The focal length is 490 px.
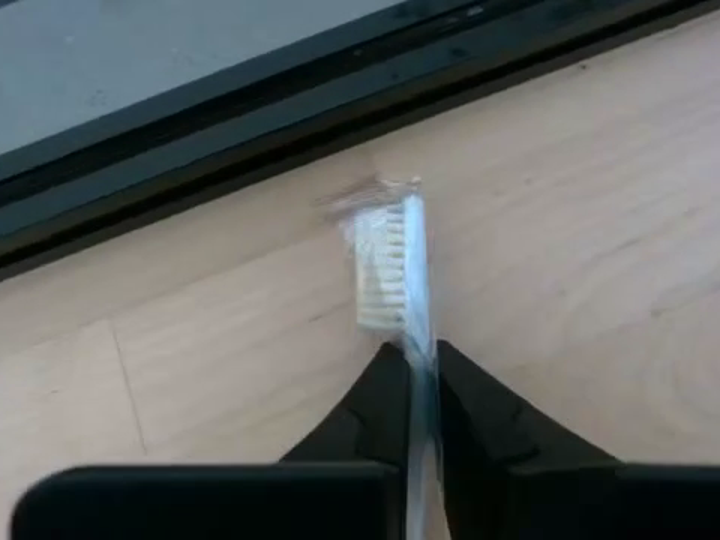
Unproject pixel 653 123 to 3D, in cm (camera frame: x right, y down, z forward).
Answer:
(5.6, -2.8, 9.1)

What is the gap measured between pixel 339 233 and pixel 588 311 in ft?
0.157

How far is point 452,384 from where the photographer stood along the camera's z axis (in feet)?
0.267

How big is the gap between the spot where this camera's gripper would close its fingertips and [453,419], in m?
0.033

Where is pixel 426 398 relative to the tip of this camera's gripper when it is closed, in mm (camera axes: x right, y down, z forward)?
(1, 3, -21)

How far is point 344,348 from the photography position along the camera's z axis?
0.285ft

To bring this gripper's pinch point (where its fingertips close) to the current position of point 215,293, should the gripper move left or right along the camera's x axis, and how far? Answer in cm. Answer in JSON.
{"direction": "left", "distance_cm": 3.8}

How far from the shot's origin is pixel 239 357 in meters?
0.088

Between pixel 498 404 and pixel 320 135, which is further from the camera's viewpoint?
pixel 320 135

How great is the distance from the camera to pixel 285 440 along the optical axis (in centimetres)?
8.6

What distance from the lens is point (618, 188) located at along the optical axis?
0.090 metres

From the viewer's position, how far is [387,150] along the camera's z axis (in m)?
0.093

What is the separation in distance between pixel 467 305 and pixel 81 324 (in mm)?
74

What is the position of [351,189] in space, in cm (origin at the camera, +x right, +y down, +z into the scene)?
(-0.2, -1.5, 9.1)

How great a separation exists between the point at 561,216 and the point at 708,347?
0.035 metres

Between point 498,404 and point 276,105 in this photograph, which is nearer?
point 498,404

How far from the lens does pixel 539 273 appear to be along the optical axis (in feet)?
0.294

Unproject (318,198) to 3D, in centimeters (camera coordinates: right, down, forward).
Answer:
(-0.8, -1.3, 9.2)

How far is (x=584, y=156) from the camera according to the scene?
3.60 inches

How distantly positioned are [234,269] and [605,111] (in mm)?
76

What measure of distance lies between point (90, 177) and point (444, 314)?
7.5cm

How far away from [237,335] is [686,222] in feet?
0.280

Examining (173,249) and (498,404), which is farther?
(173,249)

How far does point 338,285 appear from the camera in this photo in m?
0.088
